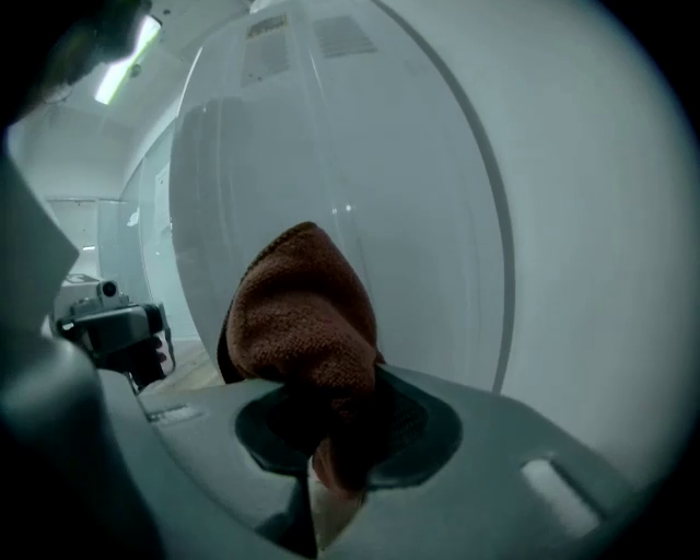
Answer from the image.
> Estimate the camera's range to the point at 286,314. A rough figure will do.
approximately 8 cm
> Not the pixel distance, the real one: how far is the point at 465,209 from the cloth at 306,317? A rough figure will do.
approximately 13 cm
> How far away does the cloth at 306,317 sit from the point where this was shot? A rough figure will do.
approximately 8 cm
> How far away does the point at 465,209 sit from the point where this was shot? A rough figure will do.
approximately 11 cm
> I'd like to know which is nearer the camera: the point at 462,147 or the point at 277,384.
the point at 277,384
